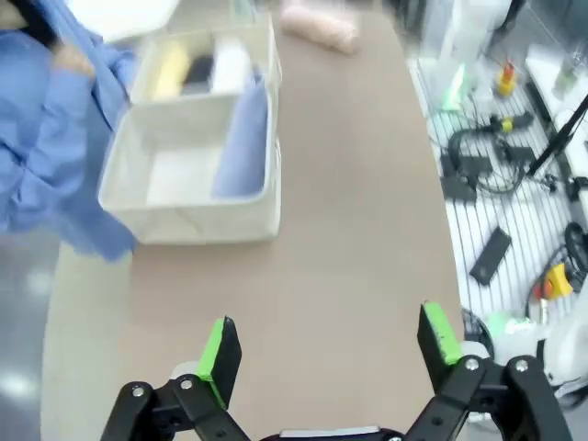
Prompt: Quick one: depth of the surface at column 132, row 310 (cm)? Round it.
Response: 55

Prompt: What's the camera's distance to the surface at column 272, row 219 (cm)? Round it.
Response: 55

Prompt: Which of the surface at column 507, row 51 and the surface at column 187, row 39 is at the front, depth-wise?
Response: surface at column 187, row 39

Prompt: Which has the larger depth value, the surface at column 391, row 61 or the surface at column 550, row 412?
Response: surface at column 391, row 61

